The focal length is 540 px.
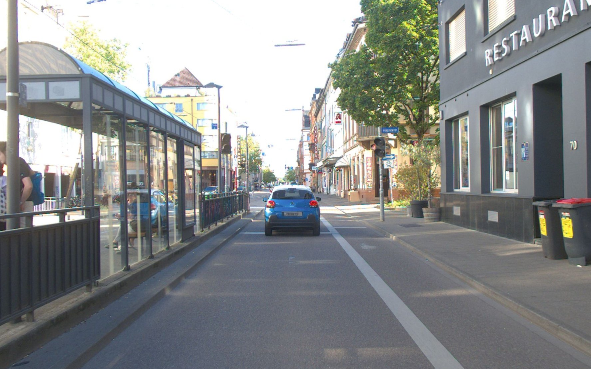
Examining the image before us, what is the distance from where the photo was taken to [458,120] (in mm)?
18256

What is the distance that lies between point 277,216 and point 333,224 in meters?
4.91

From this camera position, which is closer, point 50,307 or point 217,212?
point 50,307

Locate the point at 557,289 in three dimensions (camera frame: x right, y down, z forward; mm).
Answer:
(3504, 1349, 7150)

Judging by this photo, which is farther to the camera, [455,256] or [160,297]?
[455,256]

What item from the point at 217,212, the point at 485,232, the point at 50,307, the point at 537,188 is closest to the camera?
the point at 50,307

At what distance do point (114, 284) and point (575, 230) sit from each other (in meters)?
7.27

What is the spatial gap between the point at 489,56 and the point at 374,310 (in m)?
9.76

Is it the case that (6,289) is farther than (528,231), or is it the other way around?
(528,231)

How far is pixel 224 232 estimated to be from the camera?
16282 mm

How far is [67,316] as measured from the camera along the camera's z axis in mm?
5257

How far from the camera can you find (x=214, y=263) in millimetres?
10655

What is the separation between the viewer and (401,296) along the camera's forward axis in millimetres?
7285

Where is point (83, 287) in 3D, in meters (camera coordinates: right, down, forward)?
(-2.33, 1.09, 5.96)

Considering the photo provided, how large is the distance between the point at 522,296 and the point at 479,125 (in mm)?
9054

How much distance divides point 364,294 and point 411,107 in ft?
86.8

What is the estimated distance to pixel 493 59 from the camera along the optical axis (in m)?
13.9

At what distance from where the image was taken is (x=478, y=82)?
14.9 metres

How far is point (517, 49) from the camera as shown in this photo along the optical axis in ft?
41.5

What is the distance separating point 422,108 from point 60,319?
1051 inches

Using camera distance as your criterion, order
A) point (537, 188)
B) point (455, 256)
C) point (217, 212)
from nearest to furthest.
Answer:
point (455, 256) → point (537, 188) → point (217, 212)

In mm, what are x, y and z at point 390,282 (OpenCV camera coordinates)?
(1466, 1444, 8287)

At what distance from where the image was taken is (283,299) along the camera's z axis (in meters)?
7.22
